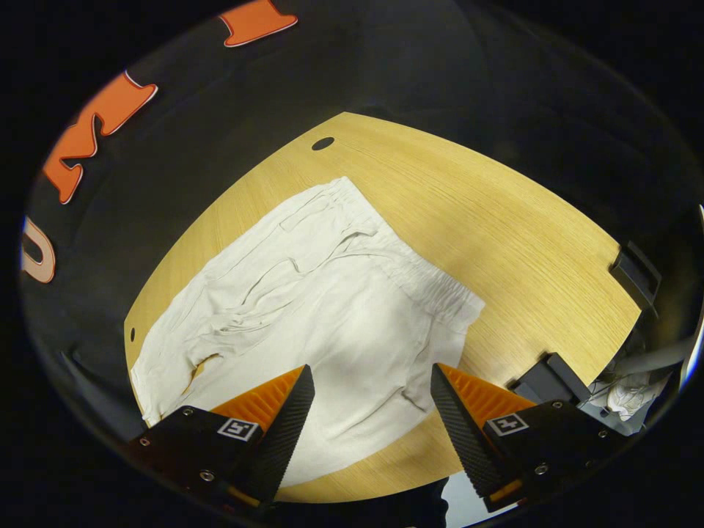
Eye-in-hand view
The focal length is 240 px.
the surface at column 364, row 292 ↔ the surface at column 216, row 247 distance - 331 millimetres.
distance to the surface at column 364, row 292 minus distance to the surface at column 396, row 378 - 49 millimetres.
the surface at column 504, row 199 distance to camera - 238 millimetres.
